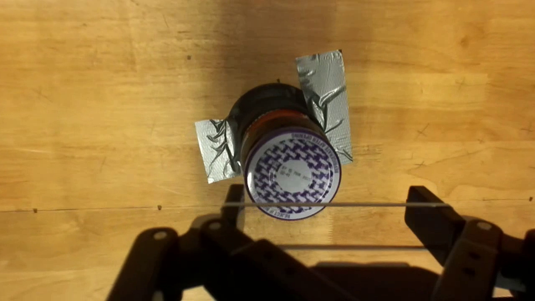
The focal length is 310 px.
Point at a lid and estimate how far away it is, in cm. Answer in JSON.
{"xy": [292, 163], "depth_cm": 20.2}
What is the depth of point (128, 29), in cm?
29.4
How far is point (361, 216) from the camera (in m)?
0.372
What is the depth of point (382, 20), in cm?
30.9
